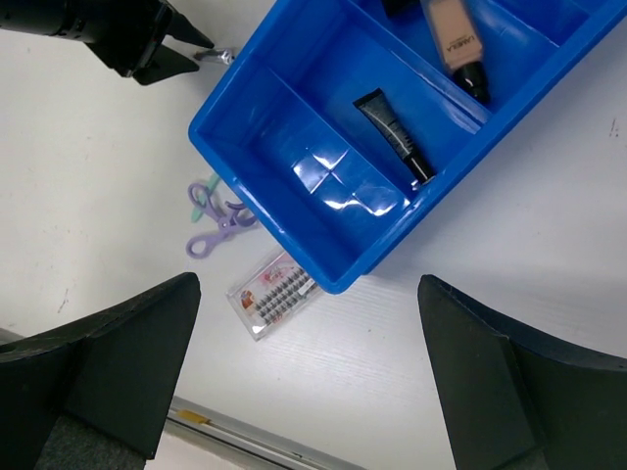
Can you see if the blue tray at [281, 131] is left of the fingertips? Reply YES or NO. YES
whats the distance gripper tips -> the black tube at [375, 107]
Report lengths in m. 0.235 meters
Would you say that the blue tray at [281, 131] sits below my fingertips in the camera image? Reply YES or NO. NO
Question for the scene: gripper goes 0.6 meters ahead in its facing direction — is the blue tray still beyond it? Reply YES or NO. NO
